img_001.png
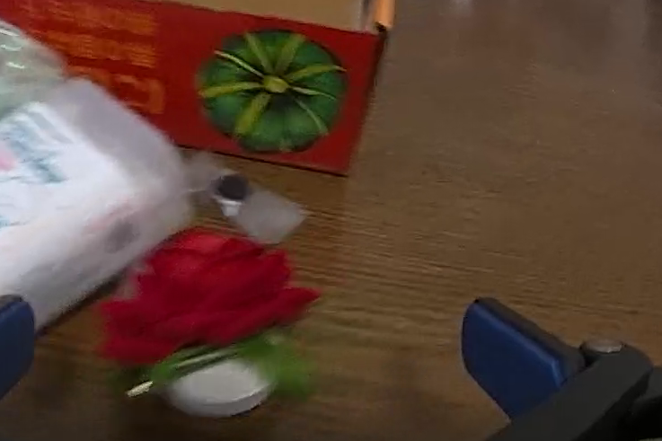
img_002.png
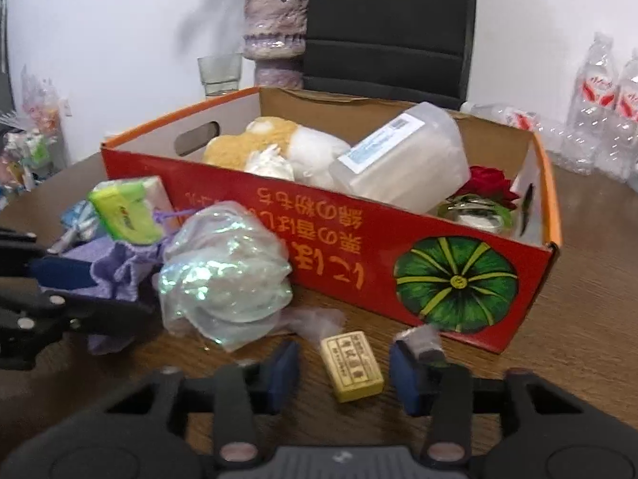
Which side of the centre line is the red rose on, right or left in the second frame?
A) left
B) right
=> B)
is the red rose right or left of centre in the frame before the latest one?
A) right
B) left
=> B)
